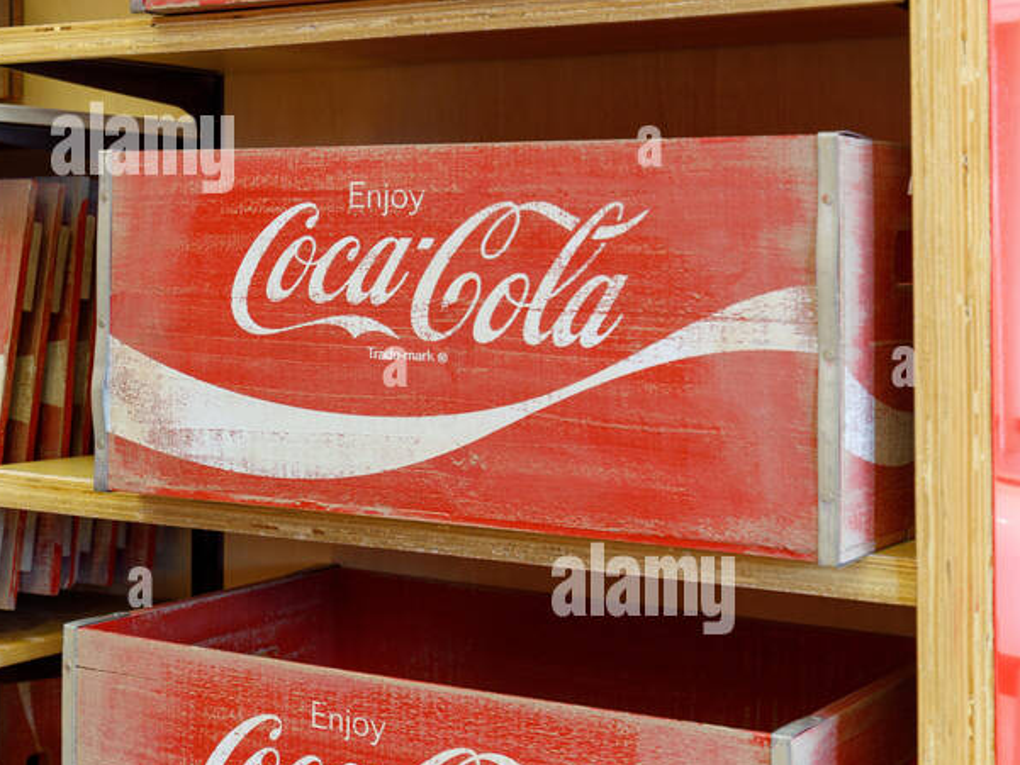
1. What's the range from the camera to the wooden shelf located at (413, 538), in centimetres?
132.3cm.
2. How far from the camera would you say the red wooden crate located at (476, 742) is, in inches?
50.0in.
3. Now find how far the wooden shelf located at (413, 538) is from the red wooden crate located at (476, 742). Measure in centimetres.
11.2cm.
